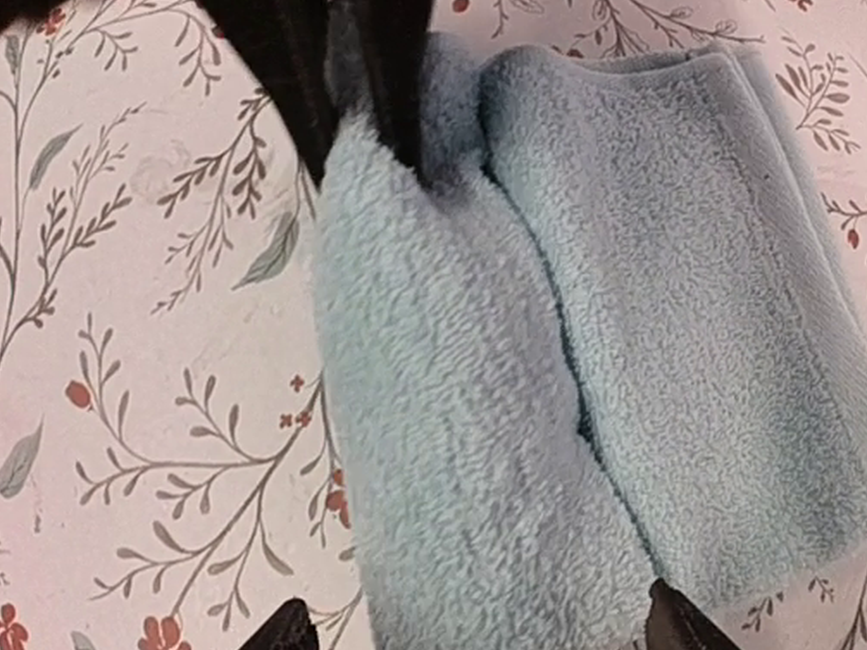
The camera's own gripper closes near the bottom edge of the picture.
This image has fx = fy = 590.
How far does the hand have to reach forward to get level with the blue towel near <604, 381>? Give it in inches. 1.9 inches ahead.
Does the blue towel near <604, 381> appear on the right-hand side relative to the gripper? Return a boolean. true
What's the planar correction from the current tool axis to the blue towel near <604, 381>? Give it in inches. Move the gripper 1.1 inches to the right and 0.8 inches up.
